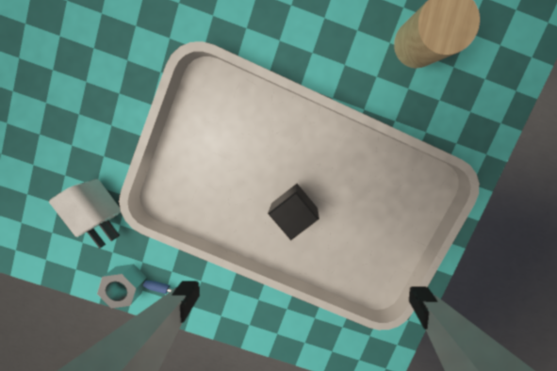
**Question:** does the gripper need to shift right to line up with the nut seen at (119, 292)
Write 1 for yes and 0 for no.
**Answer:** 0

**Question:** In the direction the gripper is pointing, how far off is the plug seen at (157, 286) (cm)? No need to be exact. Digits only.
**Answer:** 11

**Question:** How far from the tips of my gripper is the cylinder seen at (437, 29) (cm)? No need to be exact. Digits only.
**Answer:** 18

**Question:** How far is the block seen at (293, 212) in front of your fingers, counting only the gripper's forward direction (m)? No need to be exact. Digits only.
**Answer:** 0.09

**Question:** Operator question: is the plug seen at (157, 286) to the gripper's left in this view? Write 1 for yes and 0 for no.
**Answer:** 1

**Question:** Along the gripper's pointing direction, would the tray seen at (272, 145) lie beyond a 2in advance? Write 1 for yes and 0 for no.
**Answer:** 1

